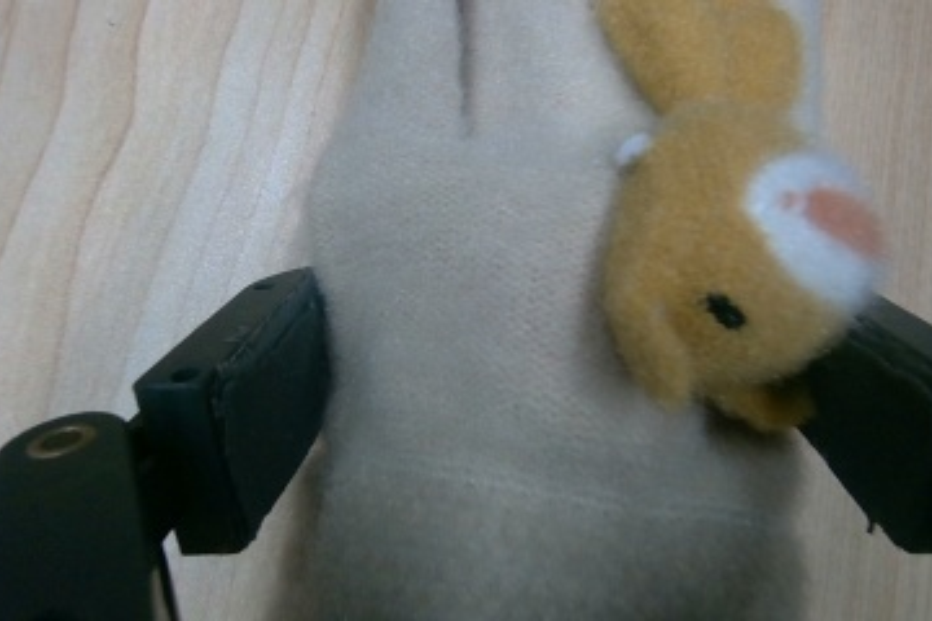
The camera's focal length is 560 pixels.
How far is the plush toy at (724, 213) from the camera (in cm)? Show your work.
Actual size ≈ 2.7 cm
Endpoints: (615, 216), (867, 211)
Size in the image = √((867 − 615)² + (216 − 211)²) = 252 px
Distance from the camera = focal length × actual size ÷ size in the image = 560 × 2.7 ÷ 252 = 6.0 cm
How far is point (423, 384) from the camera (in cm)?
7.4
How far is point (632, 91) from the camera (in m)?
0.081
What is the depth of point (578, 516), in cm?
6.9
